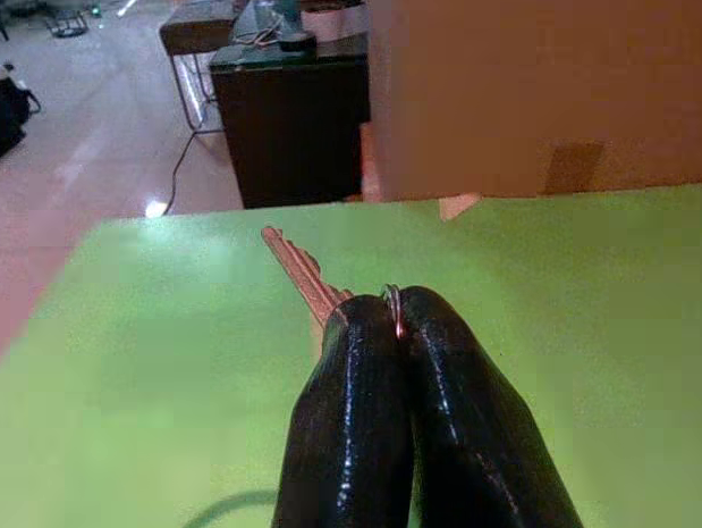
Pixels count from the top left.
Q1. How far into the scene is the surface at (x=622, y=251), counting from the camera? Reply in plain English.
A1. Measured from the camera, the surface at (x=622, y=251) is 38.2 cm away.

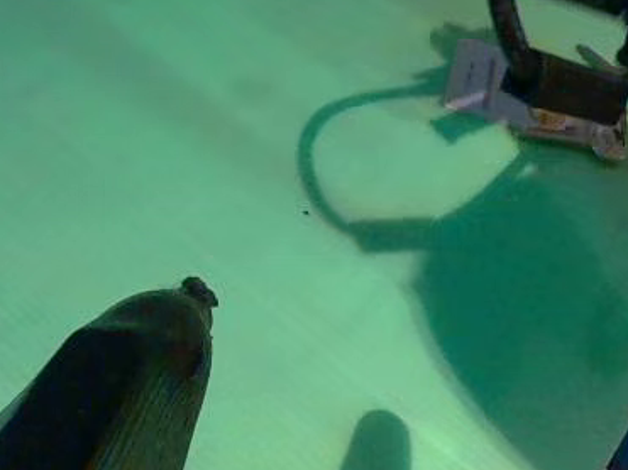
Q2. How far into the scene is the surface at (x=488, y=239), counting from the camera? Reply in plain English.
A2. Measured from the camera, the surface at (x=488, y=239) is 26.6 cm away.

